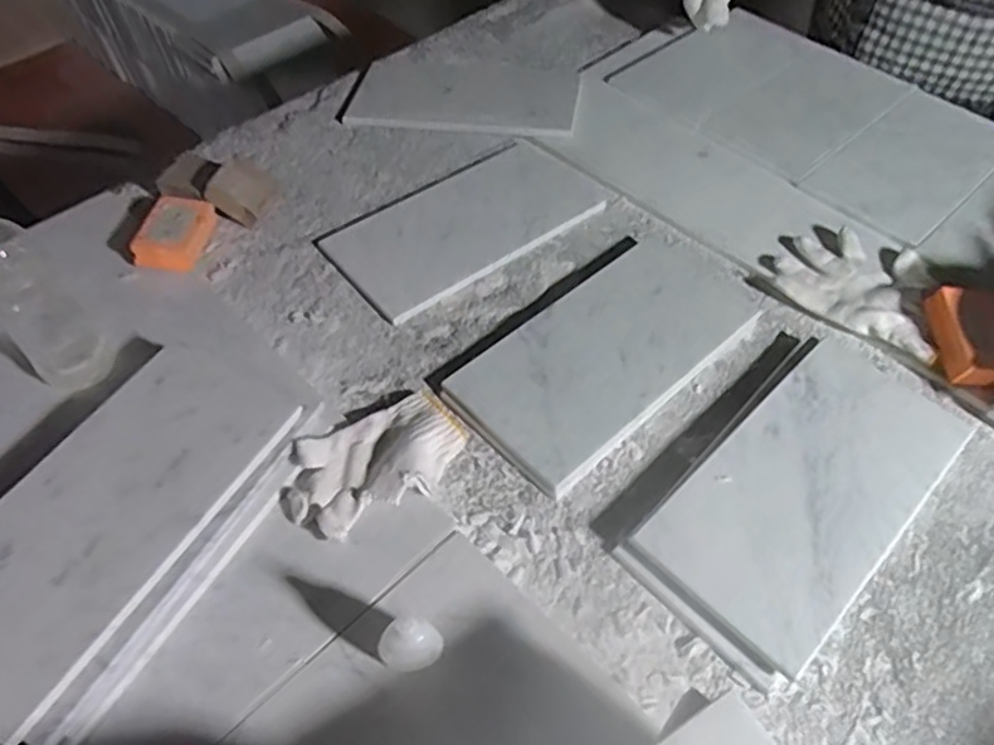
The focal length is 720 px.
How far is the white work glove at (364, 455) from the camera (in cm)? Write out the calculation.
Edges: (283, 509), (461, 422)
True span ≈ 17.2 cm
Apparent span = √((461 − 283)² + (509 − 422)²) = 198 px
Depth = focal length × true span ÷ apparent span = 720 × 17.2 ÷ 198 = 62.5 cm
